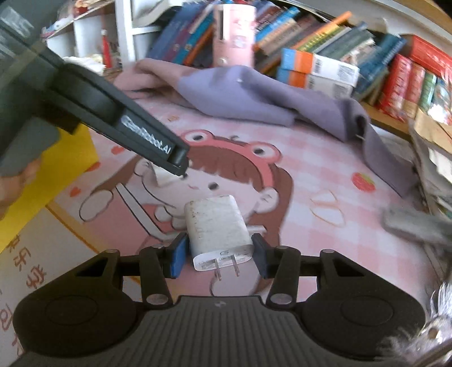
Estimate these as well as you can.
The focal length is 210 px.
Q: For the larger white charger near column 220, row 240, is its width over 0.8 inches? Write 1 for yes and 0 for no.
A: 1
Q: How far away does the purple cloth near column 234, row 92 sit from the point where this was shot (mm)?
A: About 301 millimeters
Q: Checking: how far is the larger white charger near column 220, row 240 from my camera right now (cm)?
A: About 12.5 centimeters
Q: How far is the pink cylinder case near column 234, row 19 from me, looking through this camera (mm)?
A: About 291 millimeters
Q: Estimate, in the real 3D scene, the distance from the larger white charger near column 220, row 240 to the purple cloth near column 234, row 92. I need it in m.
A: About 0.252 meters
